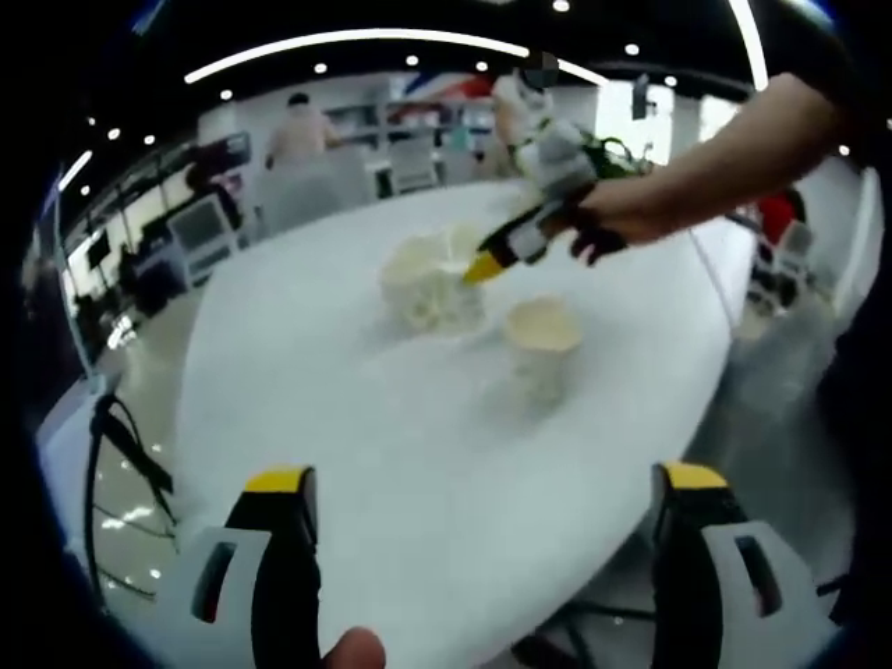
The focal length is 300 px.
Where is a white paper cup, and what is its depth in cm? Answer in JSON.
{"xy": [544, 335], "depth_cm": 25.4}
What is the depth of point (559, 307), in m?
0.276
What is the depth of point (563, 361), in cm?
24.8
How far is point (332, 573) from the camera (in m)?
0.159
